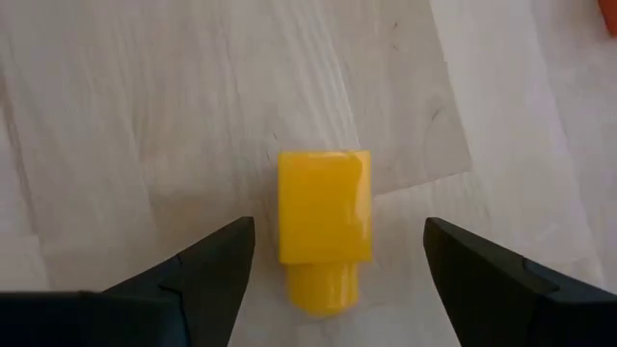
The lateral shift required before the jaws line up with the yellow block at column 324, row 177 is 6 mm to the left.
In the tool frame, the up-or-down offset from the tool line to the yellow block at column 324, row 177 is 18 mm up.
